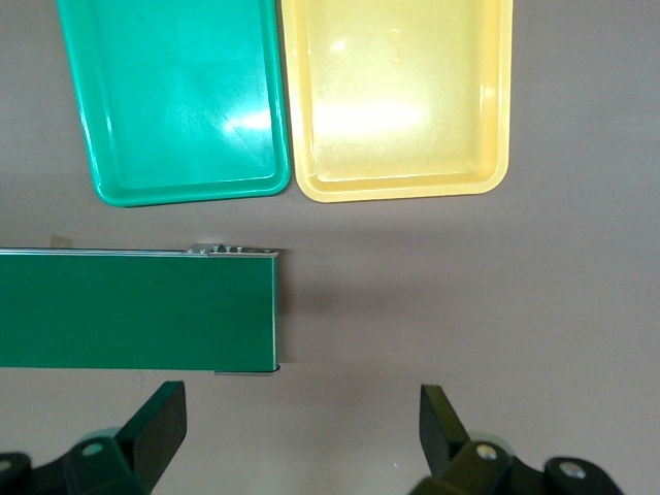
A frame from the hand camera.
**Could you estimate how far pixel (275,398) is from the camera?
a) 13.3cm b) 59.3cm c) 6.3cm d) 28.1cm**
b

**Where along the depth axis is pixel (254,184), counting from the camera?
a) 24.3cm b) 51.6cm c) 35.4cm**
b

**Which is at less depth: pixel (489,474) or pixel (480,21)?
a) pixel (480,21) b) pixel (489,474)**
b

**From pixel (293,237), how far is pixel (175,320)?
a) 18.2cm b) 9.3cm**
a

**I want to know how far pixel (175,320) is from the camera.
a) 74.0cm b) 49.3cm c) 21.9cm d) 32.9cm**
b

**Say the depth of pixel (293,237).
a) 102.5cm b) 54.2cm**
b

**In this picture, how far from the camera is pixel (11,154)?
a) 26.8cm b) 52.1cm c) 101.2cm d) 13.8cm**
b

